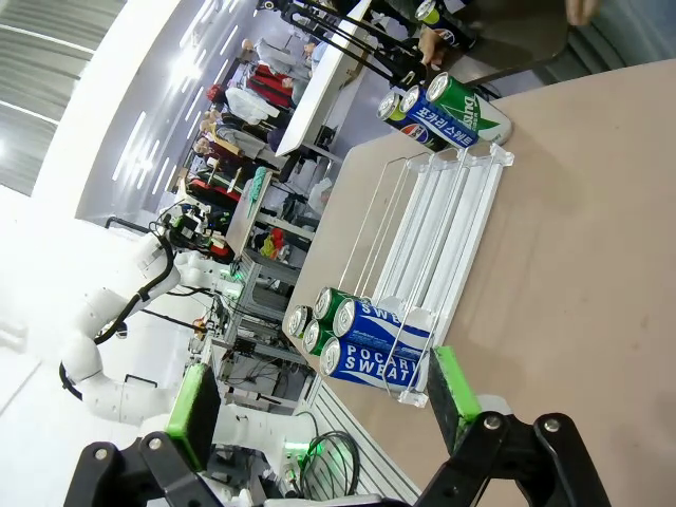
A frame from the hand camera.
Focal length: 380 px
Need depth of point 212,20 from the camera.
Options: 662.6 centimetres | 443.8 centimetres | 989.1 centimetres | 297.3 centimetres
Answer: 443.8 centimetres
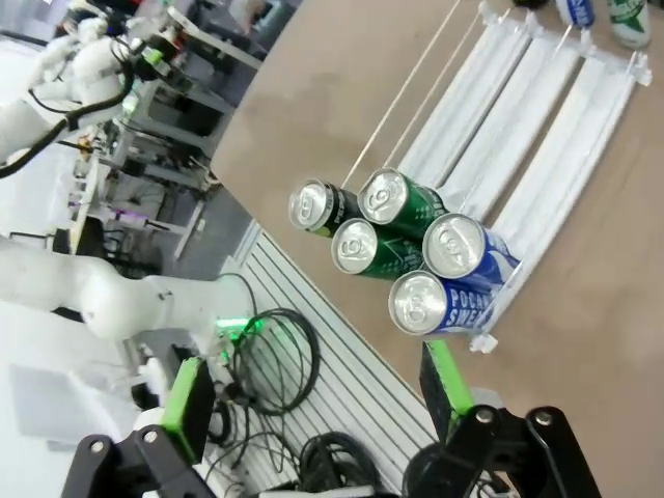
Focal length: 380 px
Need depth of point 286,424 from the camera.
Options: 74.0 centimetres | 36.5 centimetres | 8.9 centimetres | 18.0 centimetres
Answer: 74.0 centimetres
